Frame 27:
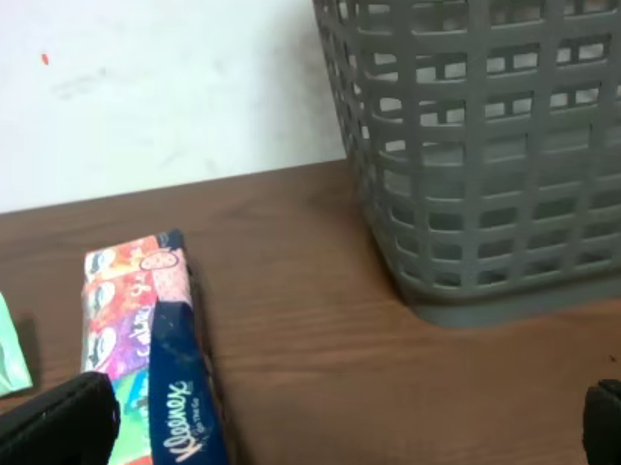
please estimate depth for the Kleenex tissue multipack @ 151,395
About 253 millimetres
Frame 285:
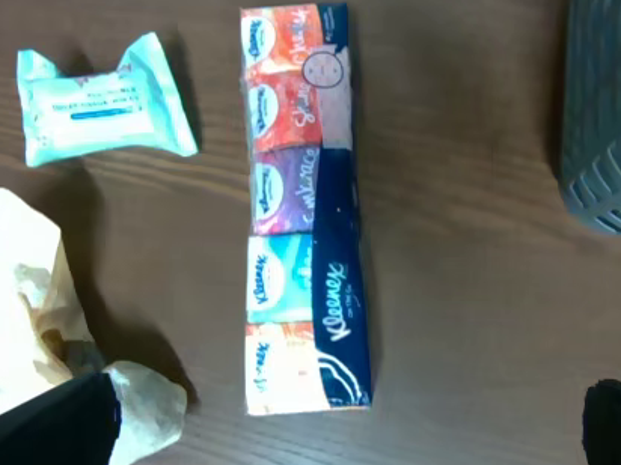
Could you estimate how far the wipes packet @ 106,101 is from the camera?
About 343 millimetres
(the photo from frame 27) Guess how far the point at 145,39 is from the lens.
About 537 millimetres
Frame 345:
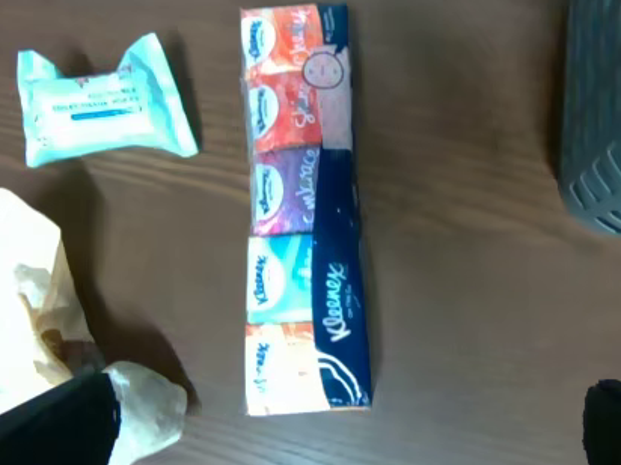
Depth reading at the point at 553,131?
About 354 millimetres
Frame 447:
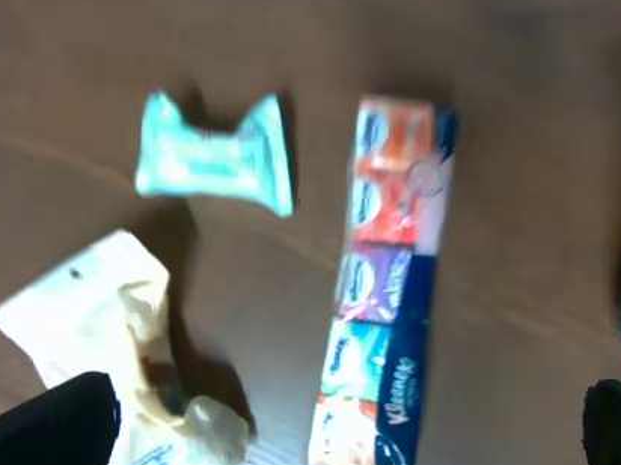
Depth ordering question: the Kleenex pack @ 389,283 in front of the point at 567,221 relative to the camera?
Yes
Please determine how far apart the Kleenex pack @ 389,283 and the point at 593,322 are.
About 180 millimetres
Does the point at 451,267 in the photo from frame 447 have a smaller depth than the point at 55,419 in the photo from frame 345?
No
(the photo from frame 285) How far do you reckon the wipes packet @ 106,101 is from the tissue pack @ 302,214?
About 161 millimetres
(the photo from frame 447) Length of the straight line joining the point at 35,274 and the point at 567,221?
About 445 millimetres
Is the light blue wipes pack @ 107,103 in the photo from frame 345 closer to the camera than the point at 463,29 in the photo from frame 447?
Yes
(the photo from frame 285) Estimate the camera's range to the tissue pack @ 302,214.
About 300 millimetres
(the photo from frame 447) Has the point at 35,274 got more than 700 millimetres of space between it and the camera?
No
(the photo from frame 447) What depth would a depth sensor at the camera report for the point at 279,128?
About 382 millimetres
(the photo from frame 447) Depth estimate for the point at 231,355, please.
About 402 millimetres
